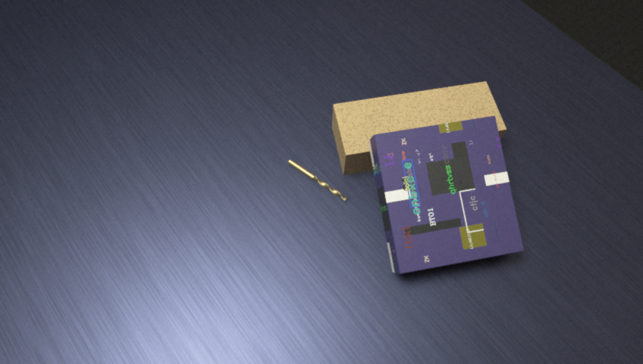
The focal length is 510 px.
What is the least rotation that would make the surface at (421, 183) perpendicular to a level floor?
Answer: 69°.
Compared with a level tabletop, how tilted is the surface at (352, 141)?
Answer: 0°.
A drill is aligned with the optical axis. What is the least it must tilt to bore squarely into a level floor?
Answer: 27°.
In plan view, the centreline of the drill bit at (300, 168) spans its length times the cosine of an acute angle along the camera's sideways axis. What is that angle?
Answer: 37°.
